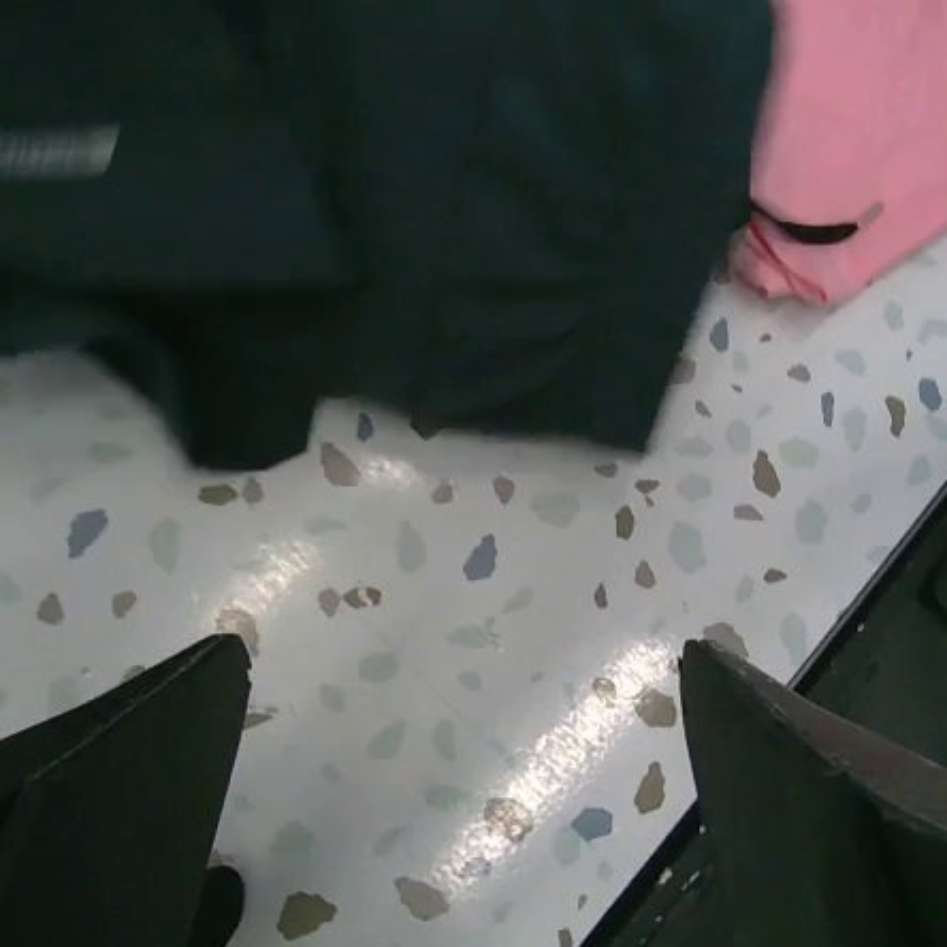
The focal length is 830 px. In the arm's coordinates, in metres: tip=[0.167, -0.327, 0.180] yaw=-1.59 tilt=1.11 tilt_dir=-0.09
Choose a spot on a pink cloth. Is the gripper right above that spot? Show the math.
Pink cloth: at (905, 118)
Spot straight below the gripper: (410, 701)
Error right in the image ~ 0.231 m
Error up in the image ~ 0.278 m
Image right, in the arm's axes = (cos(yaw), sin(yaw)) = (cos(-1.59), sin(-1.59)) = (-0.019, -1.000)
Image up, in the arm's axes = (-sin(yaw), cos(yaw)) = (1.000, -0.019)
Move = error right * image right + error up * image up = 0.231 * (-0.019, -1.000) + 0.278 * (1.000, -0.019) = (0.274, -0.236) m
Target = tip + move = (0.167, -0.327) + (0.274, -0.236) = (0.441, -0.563) m
Length of the move = sqrt(0.274**2 + (-0.236)**2) = 0.362 m
Lined up (within 0.02 m)? 0.362 >= 0.02, so no
